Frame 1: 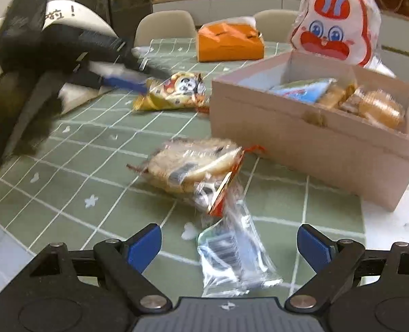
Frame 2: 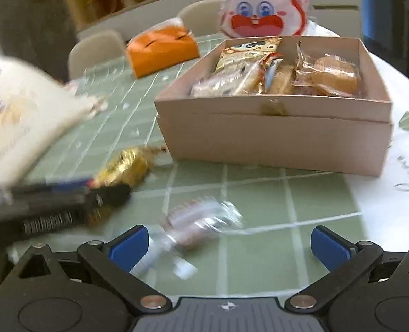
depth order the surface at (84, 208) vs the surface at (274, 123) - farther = the surface at (274, 123)
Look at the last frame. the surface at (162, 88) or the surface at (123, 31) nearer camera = the surface at (162, 88)
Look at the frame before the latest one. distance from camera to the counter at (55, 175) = 24.4 cm
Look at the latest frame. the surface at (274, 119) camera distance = 18.2 cm
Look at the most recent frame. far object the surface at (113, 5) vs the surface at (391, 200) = the surface at (113, 5)
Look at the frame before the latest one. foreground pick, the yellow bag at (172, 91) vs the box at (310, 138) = the box
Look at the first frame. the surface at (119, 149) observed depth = 27.3 cm
